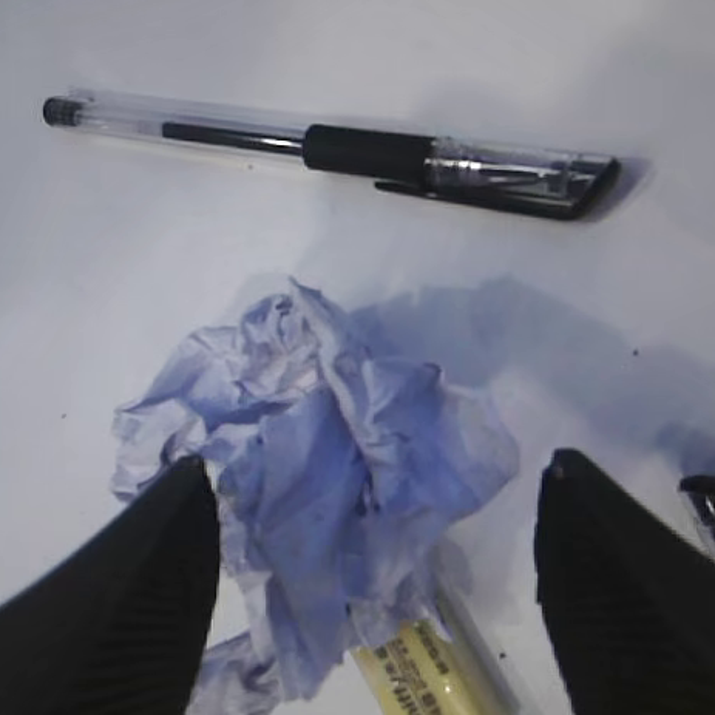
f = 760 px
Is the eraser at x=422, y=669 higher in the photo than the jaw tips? no
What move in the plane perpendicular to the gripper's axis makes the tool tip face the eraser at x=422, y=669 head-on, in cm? 1.1cm to the right, 6.1cm down
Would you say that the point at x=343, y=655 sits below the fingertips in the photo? yes
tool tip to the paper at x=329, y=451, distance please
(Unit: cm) 1.2cm
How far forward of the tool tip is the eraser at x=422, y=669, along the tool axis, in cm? 1.5cm
